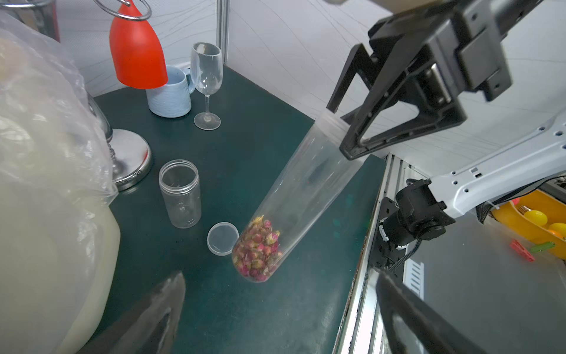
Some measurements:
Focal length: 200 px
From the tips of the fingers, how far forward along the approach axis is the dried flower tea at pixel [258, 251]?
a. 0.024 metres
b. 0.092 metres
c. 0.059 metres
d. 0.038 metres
b. 0.092 metres
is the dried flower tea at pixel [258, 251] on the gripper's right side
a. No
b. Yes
a. No
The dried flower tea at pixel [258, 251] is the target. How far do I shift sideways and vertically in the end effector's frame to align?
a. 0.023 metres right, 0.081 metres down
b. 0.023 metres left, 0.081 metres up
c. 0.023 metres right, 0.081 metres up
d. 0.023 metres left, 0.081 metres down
d. 0.023 metres left, 0.081 metres down
